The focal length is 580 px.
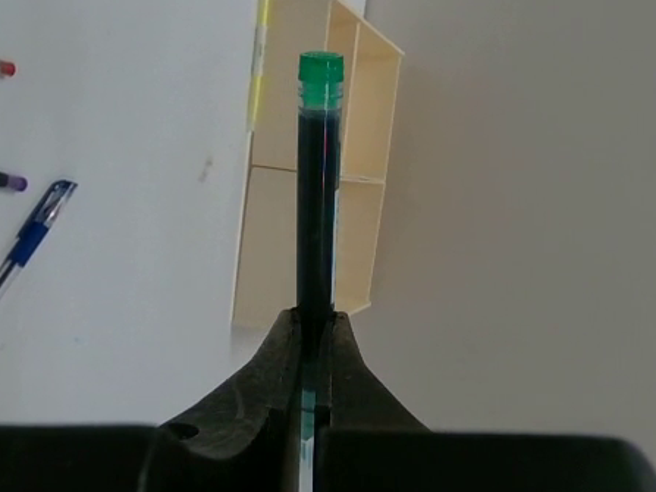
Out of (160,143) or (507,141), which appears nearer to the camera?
(160,143)

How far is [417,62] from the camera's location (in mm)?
757

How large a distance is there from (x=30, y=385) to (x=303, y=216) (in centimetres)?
33.5

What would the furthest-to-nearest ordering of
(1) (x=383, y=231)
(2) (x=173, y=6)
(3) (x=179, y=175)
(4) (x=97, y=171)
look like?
(1) (x=383, y=231), (3) (x=179, y=175), (2) (x=173, y=6), (4) (x=97, y=171)

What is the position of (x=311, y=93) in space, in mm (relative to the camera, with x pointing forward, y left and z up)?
(120, 3, 32)

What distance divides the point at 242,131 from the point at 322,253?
1.487 ft

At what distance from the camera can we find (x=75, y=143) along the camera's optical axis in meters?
0.389

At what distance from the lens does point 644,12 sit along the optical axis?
63.9 centimetres

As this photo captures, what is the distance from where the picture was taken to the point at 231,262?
1.932ft

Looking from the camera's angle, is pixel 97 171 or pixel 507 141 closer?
pixel 97 171

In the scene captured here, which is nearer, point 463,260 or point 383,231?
point 463,260

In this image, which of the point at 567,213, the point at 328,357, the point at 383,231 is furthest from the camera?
the point at 383,231

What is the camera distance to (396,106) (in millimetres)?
771

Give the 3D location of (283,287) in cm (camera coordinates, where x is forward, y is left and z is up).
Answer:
(58.1, 4.4, -4.1)

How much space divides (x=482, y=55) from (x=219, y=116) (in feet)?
1.214

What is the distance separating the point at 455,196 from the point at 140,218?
1.385ft

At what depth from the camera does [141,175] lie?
45.1 cm

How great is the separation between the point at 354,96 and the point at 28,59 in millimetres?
477

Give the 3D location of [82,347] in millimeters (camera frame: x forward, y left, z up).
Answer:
(424, 180, -74)

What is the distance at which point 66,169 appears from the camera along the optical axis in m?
0.385

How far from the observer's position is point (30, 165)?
36.0cm

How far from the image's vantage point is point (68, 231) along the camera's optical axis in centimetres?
39.4

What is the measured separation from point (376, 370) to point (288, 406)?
72.1 centimetres
